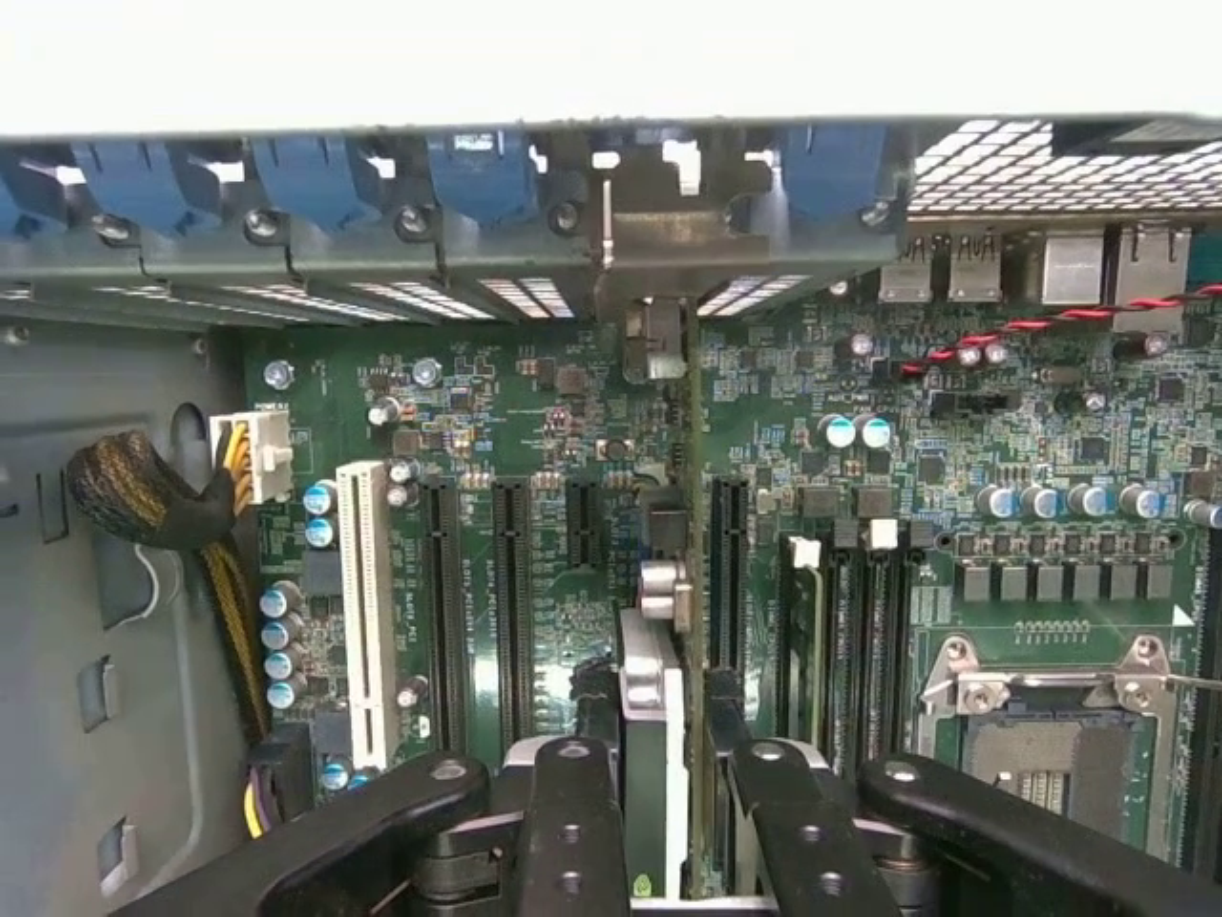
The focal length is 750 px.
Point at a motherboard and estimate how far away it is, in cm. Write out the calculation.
Location: (951, 549)
Edge pixels: (258, 533), (1206, 581)
Size in the image = sqrt((1206 - 258)**2 + (581 - 533)**2) = 949 px
Physical size ~ 27.3 cm
Depth = focal length * physical size / size in the image = 750 * 27.3 / 949 = 21.6 cm
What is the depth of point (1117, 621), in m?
0.216
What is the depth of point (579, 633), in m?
0.218
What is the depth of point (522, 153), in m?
0.087
